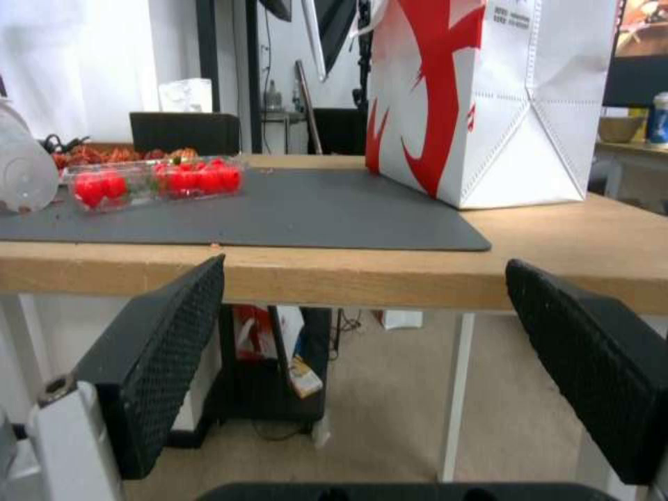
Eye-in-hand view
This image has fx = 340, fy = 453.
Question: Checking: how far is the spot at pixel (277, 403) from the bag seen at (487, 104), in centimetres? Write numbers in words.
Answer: one hundred twelve centimetres

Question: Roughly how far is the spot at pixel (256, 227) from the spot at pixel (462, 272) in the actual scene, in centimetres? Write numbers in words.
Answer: nineteen centimetres

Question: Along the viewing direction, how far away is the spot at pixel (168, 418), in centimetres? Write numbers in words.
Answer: nine centimetres

